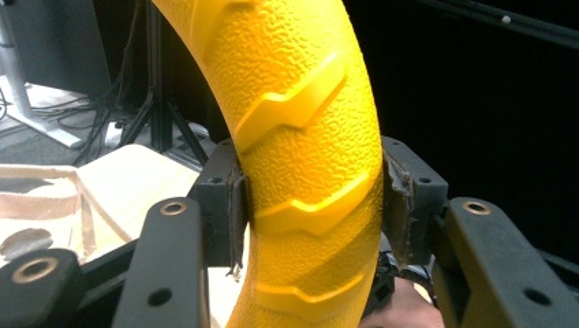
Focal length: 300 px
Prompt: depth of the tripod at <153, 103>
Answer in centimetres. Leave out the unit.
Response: 151.6

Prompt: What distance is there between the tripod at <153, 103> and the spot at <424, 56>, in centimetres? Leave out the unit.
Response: 126.5

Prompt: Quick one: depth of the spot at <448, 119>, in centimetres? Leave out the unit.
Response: 102.4

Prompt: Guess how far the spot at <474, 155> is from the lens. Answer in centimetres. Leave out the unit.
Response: 104.5

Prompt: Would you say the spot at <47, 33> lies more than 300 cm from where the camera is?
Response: No.

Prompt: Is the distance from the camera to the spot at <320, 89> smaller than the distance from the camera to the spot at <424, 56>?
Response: Yes.

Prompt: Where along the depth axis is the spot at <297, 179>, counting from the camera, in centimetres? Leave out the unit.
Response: 7.9

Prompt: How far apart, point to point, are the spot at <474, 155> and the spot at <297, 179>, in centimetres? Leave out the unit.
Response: 116.7

